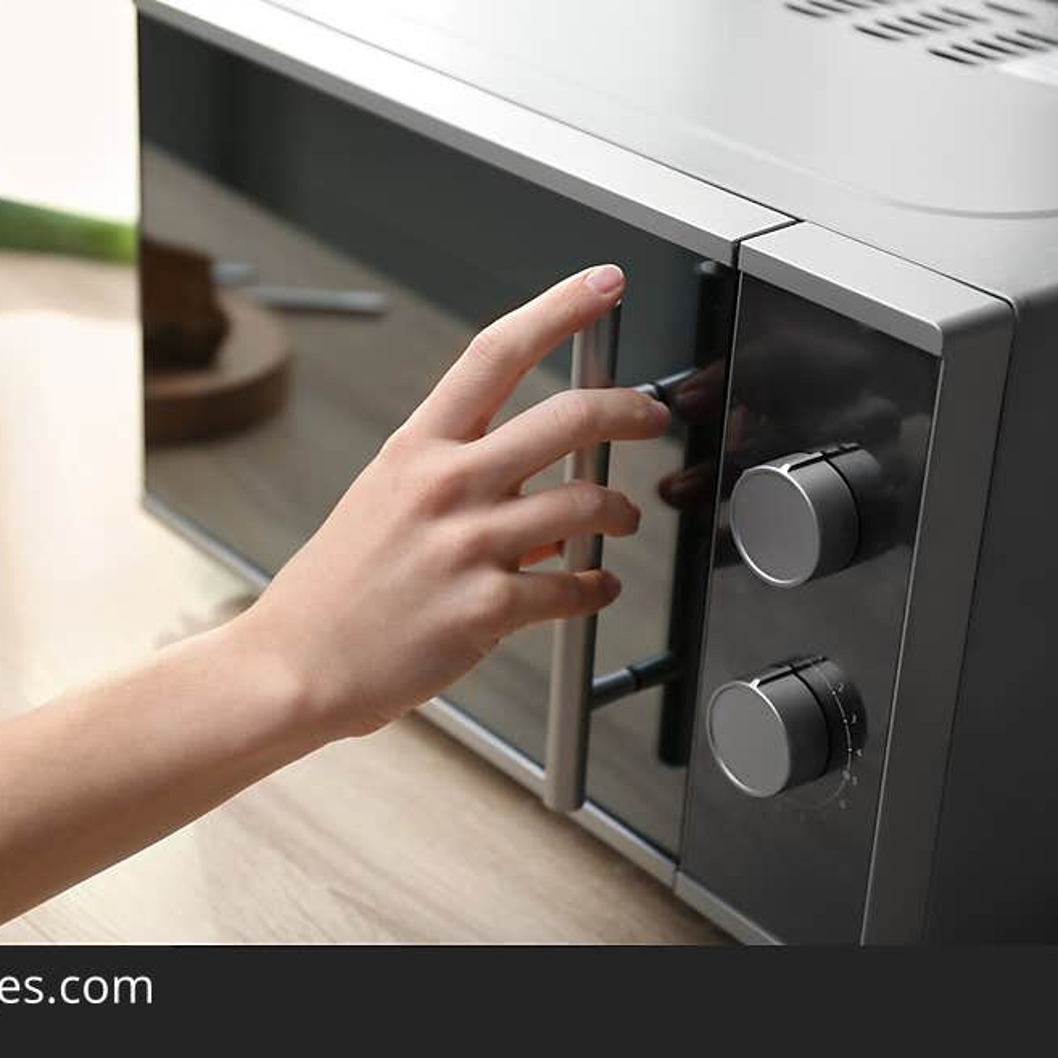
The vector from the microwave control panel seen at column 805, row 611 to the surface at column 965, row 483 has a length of 0.09 metres.
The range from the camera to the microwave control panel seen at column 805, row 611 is 1.01 metres.
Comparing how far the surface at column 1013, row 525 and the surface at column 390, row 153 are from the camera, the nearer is the surface at column 1013, row 525.
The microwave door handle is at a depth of 1.05 metres.
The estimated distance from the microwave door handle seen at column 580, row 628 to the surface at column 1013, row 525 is 0.16 metres.
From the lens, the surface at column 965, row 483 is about 0.94 metres away.
